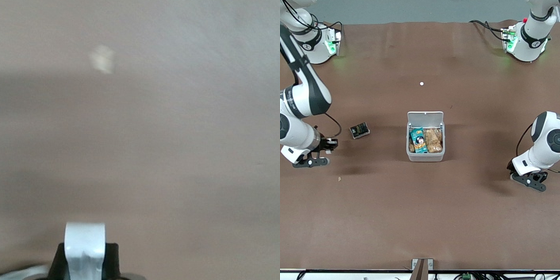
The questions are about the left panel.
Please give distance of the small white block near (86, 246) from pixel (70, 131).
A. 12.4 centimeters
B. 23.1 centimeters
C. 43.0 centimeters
A
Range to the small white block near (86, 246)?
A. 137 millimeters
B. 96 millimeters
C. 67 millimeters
A
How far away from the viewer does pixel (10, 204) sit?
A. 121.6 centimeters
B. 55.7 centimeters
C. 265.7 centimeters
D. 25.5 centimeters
D
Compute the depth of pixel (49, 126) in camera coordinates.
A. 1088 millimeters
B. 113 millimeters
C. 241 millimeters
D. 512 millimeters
C
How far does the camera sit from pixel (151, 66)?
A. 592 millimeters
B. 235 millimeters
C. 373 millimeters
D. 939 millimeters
B
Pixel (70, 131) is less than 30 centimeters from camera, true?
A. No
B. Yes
B
